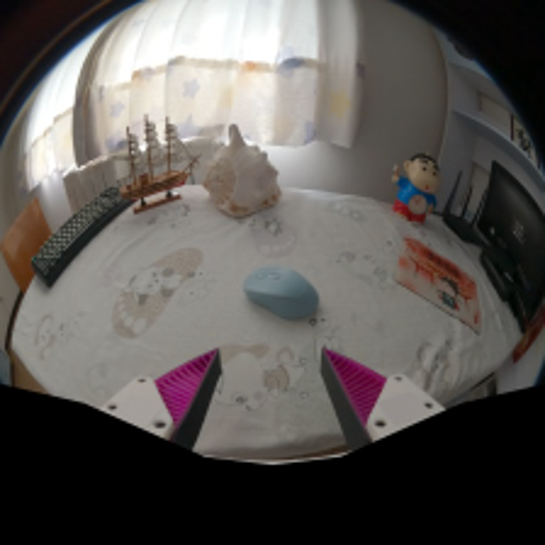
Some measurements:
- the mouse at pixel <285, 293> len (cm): 9.7
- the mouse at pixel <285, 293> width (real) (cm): 5.7
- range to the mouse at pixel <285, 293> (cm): 26.1
